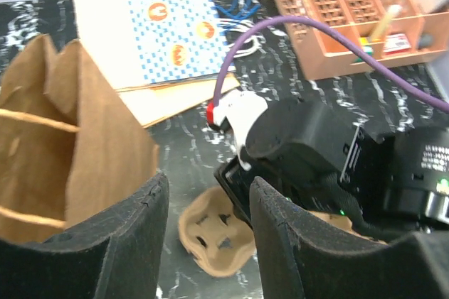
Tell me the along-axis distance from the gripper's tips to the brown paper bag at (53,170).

4.8in

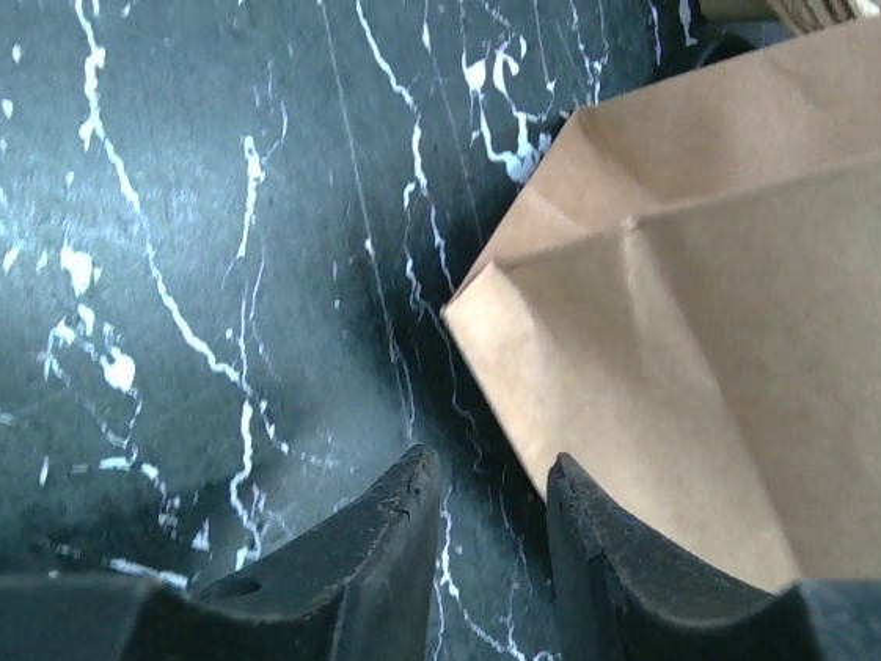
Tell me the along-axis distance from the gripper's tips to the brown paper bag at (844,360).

0.5in

